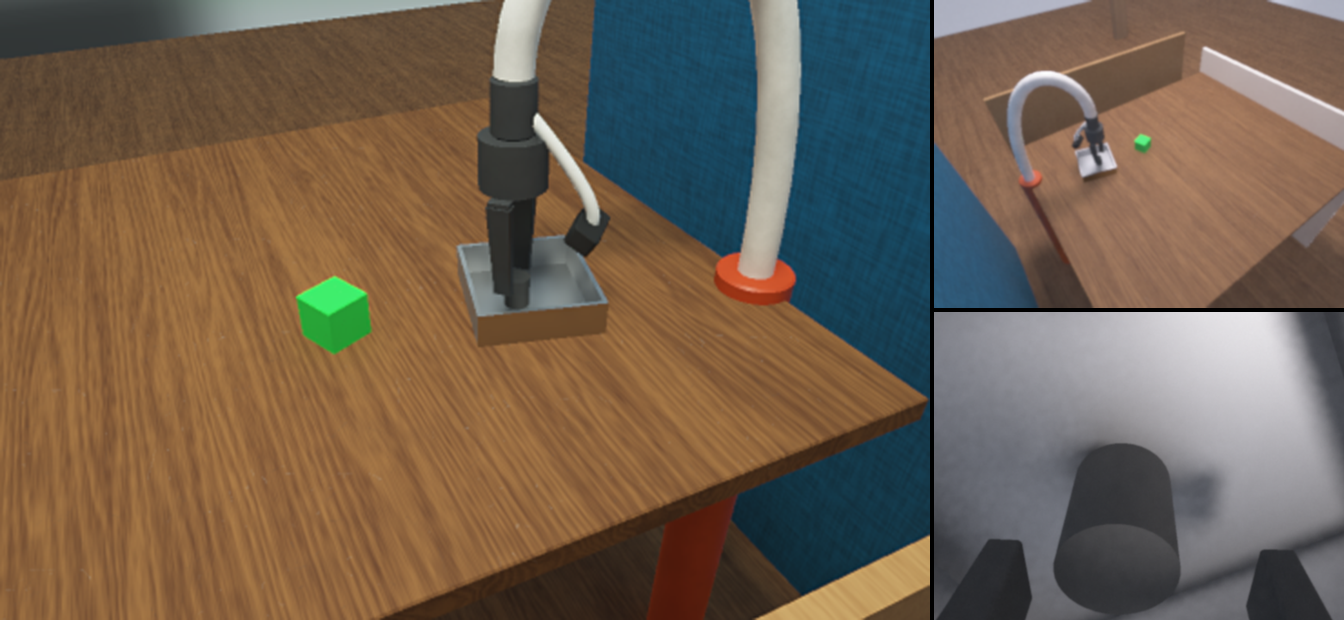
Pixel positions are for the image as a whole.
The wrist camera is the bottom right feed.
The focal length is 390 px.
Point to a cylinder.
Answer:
(1119,533)

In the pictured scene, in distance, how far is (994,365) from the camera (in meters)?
0.103

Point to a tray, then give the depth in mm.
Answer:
[1169,374], 104 mm

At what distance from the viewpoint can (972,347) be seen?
0.100 m

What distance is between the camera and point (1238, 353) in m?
0.101

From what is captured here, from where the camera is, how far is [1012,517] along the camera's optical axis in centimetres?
13.0

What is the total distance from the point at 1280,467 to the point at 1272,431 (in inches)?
0.52

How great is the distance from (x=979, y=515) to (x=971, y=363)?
0.170ft

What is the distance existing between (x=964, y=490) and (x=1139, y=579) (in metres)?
0.066

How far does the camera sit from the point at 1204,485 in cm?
12.2

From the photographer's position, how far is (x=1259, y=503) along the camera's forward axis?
0.414ft

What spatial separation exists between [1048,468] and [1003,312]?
0.149 feet

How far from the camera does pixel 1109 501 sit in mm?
91

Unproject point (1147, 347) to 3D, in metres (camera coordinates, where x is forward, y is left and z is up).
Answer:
(0.100, -0.002, 0.030)

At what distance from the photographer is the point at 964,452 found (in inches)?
4.59

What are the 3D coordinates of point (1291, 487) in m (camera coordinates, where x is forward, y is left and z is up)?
(0.123, -0.048, -0.007)
